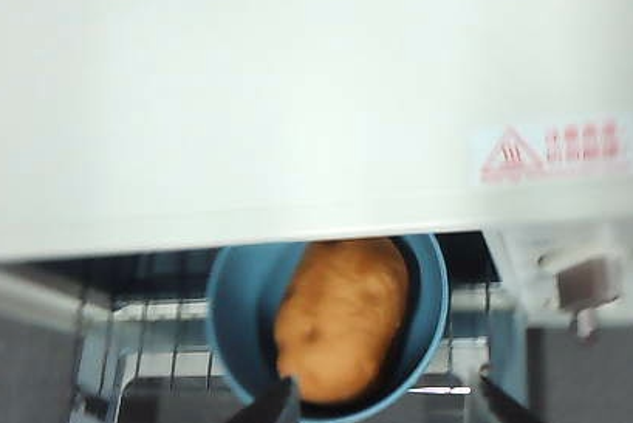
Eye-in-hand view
(1) how far is the potato in front of gripper along the direction its pointing
Say it as you would aloud.
Solution: eighteen centimetres
(2) Sideways, where's the potato compared to the fingertips? Say it as you would aloud.
Solution: left by two centimetres
(3) In this image, is the blue bowl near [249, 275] less than 50 centimetres from the tips of the fingers? Return a boolean.
Solution: true
